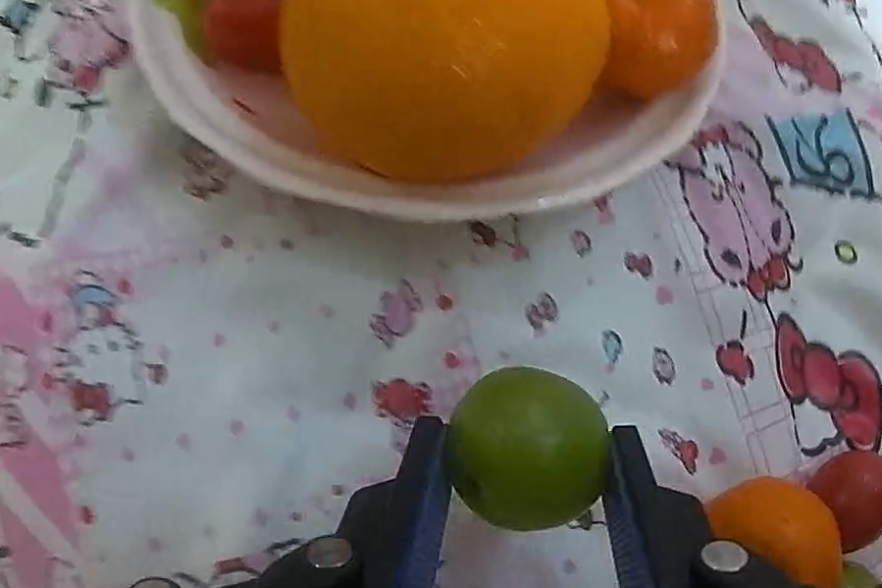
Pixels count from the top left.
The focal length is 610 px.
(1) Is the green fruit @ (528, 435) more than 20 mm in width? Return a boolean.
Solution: true
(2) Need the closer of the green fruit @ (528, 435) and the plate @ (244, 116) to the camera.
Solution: the green fruit
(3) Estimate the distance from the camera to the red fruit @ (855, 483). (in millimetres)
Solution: 152 mm
